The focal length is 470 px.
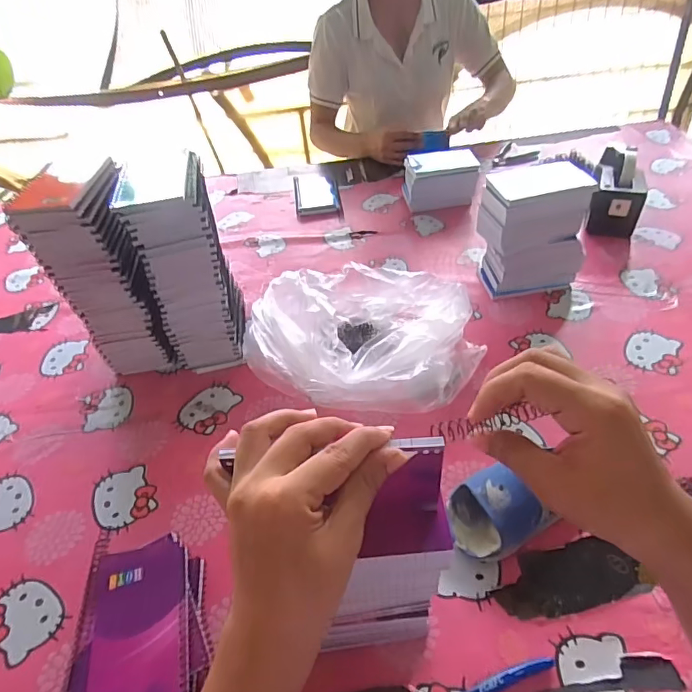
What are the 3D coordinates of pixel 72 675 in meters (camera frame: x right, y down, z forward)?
(-0.231, 0.278, 0.399)

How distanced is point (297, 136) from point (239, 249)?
38.35 inches

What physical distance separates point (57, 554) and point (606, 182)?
3.306ft

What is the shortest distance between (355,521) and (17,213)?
548 mm

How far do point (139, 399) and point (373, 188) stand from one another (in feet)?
2.306

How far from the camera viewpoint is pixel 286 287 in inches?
26.58

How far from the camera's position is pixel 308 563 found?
21.7cm

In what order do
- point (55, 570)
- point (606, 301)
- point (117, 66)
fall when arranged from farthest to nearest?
point (117, 66), point (606, 301), point (55, 570)

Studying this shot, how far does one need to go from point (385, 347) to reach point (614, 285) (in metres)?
0.442

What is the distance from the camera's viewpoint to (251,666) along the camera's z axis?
222mm

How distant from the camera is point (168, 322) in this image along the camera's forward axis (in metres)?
0.647

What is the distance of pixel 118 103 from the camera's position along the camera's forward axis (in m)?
1.616

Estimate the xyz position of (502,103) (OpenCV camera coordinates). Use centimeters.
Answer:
(40.9, -63.4, 123.7)

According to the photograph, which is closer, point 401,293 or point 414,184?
point 401,293

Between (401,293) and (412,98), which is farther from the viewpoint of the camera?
(412,98)

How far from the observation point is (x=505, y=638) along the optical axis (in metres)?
0.446

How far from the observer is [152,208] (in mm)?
539

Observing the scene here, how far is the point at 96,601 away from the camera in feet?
1.426

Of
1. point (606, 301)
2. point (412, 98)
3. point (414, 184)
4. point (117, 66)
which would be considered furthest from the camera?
point (117, 66)

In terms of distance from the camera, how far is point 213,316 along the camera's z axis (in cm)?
66.3

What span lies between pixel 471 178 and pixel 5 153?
1592 millimetres

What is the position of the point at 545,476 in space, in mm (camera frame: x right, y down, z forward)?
(105, 68, 248)
